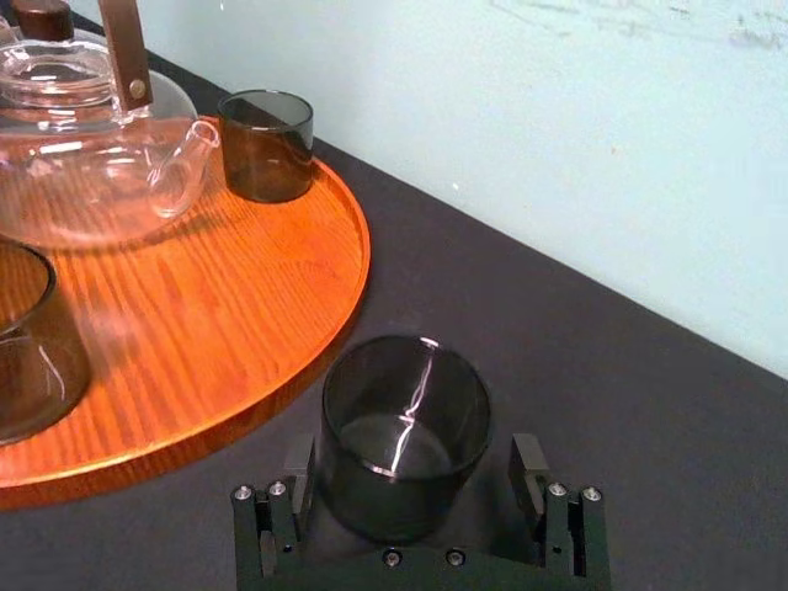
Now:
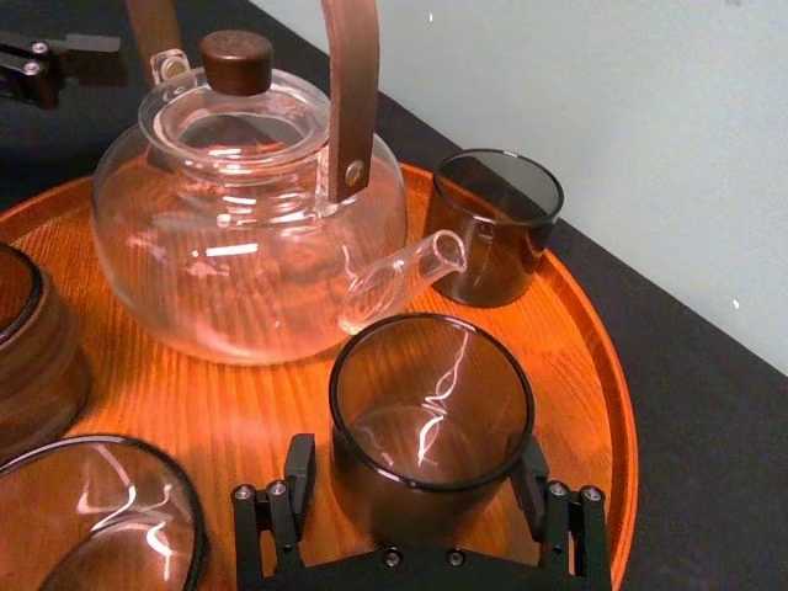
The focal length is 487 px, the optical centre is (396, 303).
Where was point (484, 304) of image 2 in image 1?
[276, 201]
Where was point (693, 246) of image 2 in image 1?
[422, 149]
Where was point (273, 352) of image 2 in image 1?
[107, 235]
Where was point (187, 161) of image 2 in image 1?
[14, 85]
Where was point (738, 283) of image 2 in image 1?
[450, 168]
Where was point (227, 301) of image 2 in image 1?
[60, 194]
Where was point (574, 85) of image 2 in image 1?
[327, 46]
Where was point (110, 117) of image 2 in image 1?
out of view
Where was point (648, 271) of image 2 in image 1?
[402, 175]
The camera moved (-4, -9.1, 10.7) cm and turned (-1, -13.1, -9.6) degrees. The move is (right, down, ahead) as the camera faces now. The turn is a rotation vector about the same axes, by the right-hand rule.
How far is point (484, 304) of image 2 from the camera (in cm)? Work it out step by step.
Same point in image 1: (276, 201)
Lens distortion: small
With the camera's turn undone = (276, 201) rotated by (1, 13.1, 9.6) degrees = (408, 186)
Parallax in y = 186 − 304 = -118 px
Pixels from centre = 186 − 303 = -117 px
Depth = (focal length × move down − pixels from centre × move ahead) / parallax = (487 × (-9.1) − (-117) × 10.7) / (-118) = (-4431.7 − (-1251.9)) / (-118) = -3179.8 / (-118) = 26.9 cm
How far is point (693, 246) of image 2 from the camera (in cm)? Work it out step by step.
Same point in image 1: (422, 149)
Lens distortion: small
With the camera's turn undone = (422, 149) rotated by (1, 13.1, 9.6) degrees = (565, 149)
Parallax in x = 565 − 693 = -128 px
Pixels from centre = 565 − 396 = 169 px
Depth = (focal length × move right − pixels from centre × move ahead) / parallax = (487 × (-4) − 169 × 10.7) / (-128) = (-1948 − 1808.3) / (-128) = -3756.3 / (-128) = 29.3 cm
